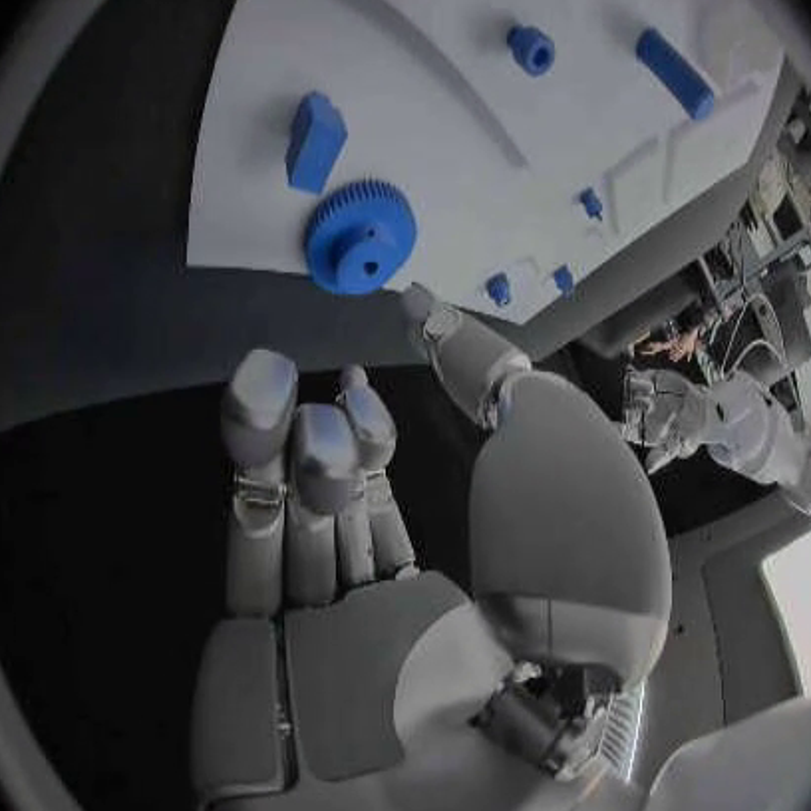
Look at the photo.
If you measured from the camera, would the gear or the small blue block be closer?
The small blue block

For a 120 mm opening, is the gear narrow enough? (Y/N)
Y

